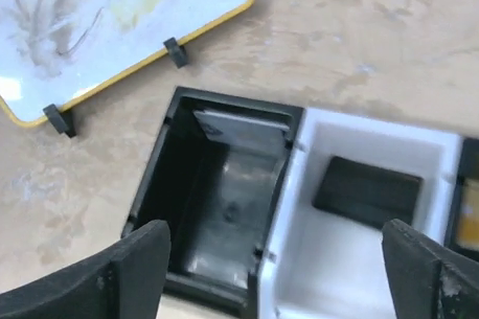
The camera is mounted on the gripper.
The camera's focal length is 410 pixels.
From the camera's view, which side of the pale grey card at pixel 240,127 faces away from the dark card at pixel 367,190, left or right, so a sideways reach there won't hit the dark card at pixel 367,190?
left
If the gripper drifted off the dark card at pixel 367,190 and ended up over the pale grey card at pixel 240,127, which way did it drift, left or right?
left
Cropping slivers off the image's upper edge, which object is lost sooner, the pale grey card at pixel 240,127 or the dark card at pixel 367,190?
the pale grey card
